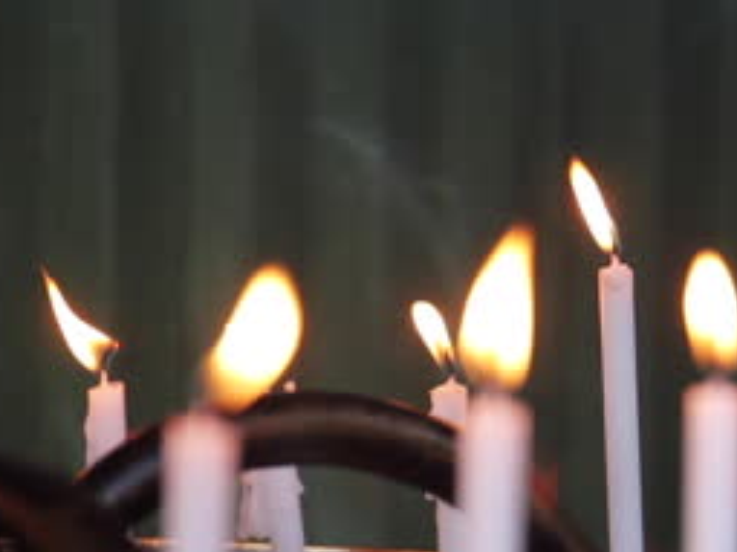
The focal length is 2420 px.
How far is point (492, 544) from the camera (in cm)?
45.8
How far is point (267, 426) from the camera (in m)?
0.561
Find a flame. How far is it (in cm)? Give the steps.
Location: (501, 313)
Edge pixels: (489, 382), (515, 226)
Span in pixels = √((515 - 489)² + (382 - 226)²) = 158 px
True span ≈ 3.7 cm
Depth = focal length × true span / span in pixels = 2420 × 3.7 / 158 = 56.7 cm
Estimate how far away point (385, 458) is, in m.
0.578
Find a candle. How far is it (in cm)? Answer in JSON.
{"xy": [619, 385], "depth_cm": 79.0}
